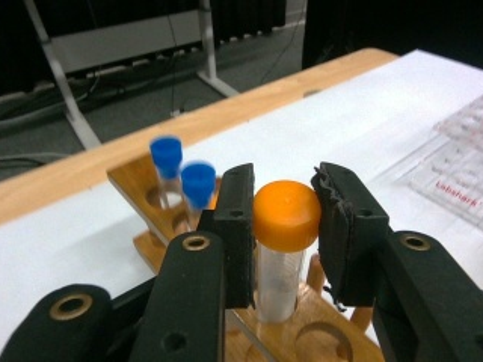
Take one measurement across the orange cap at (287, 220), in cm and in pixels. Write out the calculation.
Actual size ≈ 1.9 cm
Opposite edges: (287, 181), (287, 252)
Apparent size = 252 − 181 = 71 px
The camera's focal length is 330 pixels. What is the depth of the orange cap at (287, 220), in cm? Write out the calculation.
Depth = focal length × actual size / apparent size = 330 × 1.9 / 71 = 8.8 cm
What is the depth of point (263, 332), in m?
0.133
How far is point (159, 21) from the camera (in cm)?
155.2
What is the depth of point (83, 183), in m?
0.359
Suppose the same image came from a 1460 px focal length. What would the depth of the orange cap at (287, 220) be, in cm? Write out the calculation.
Depth = focal length × actual size / apparent size = 1460 × 1.9 / 71 = 39.1 cm
